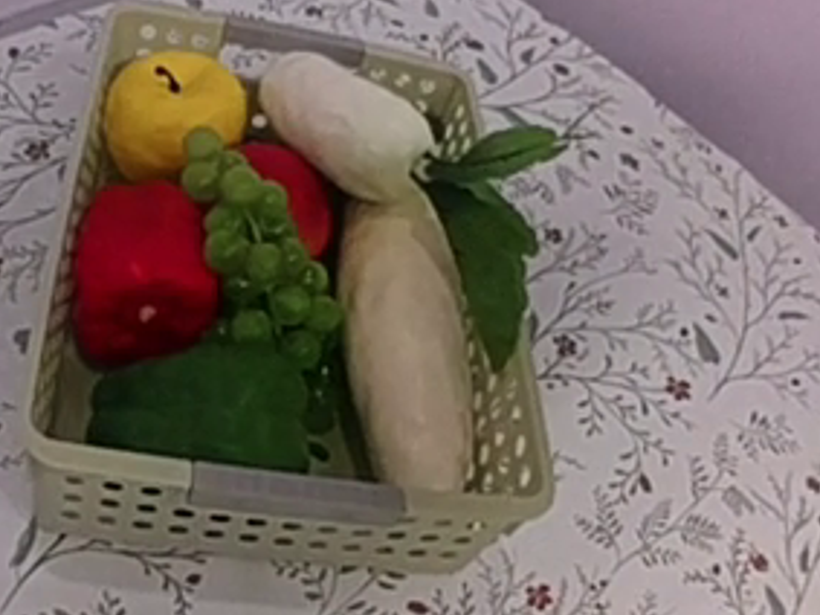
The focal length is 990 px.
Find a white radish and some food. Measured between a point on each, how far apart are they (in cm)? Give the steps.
White radish: pixel (398, 274), depth: about 45.8 cm
Food: pixel (166, 94), depth: about 48.8 cm
Difference across the image: about 15.0 cm
Depth difference = 48.8 - 45.8 = 3.0 cm
Distance = sqrt(difference across the image^2 + depth difference^2) = sqrt(15.0^2 + 3.0^2) = 15.3 cm
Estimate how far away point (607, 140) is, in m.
0.709
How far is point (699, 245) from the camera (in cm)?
66.1
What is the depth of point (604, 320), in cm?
58.2
